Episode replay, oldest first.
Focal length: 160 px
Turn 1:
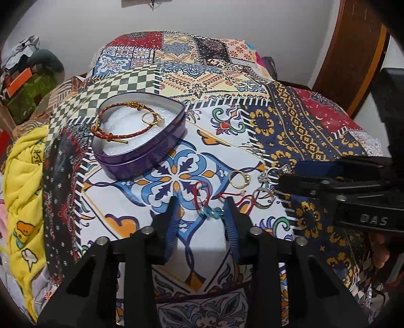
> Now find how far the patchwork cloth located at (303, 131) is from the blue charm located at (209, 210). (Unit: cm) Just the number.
20.1
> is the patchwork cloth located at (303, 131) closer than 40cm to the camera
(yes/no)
Yes.
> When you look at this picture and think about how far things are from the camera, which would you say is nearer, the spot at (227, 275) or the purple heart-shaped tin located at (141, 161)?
spot at (227, 275)
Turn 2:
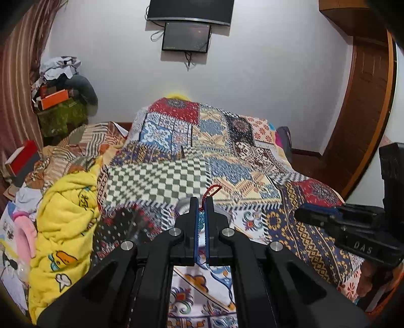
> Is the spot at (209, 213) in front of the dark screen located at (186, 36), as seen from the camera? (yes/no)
Yes.
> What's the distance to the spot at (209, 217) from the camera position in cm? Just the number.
9.3
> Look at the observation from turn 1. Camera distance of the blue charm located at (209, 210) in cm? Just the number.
12.3
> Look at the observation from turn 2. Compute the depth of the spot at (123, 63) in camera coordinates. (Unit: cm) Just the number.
110.5
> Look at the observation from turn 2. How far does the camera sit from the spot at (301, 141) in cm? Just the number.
177.4
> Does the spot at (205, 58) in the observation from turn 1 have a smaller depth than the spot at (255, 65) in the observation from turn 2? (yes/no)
Yes.
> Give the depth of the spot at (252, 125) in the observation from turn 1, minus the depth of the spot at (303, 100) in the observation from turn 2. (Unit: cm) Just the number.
-123.2
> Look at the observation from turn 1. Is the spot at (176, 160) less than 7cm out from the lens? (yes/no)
No.
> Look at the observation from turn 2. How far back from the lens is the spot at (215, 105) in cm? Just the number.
146.5
